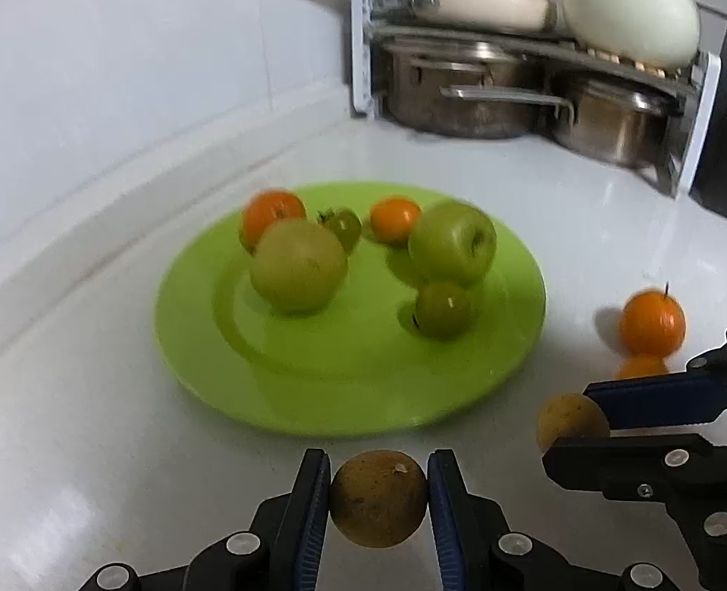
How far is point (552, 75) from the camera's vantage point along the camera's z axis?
0.467m

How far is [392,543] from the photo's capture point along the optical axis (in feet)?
0.348

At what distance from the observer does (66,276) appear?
0.278m

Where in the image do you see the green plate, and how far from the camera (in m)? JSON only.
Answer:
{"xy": [269, 394], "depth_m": 0.187}

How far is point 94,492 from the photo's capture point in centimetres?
16.2

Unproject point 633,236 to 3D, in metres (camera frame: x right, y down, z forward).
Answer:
(0.226, -0.056, 0.318)

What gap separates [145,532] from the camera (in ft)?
0.487

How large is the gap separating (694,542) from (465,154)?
1.409 ft

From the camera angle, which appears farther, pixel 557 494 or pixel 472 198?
pixel 472 198

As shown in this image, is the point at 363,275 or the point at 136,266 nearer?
the point at 363,275

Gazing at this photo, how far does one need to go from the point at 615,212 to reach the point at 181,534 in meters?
0.404

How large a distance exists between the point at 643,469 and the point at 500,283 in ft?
0.520

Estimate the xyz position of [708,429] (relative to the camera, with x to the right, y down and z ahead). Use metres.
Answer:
(0.182, 0.065, 0.171)

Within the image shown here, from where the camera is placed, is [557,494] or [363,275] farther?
[363,275]

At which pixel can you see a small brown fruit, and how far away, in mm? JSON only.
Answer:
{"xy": [378, 499], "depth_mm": 104}

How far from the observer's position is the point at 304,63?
1.495 feet

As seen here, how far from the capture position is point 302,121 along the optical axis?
0.467 meters

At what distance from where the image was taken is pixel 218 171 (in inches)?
15.27

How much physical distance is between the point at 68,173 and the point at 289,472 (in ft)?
0.899
